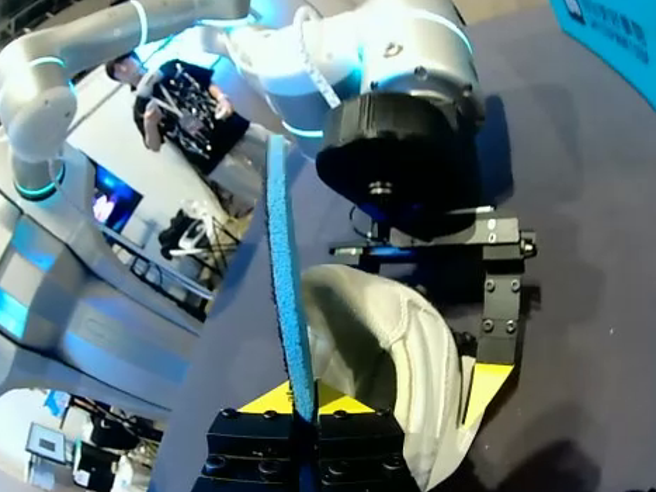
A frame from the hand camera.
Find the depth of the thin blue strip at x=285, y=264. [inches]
3.4 inches
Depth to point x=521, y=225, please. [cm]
19.5 centimetres
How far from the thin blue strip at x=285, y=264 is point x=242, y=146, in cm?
162.2 centimetres
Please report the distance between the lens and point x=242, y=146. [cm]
153.7 centimetres
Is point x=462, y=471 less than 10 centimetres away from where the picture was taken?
no
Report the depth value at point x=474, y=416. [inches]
4.5 inches
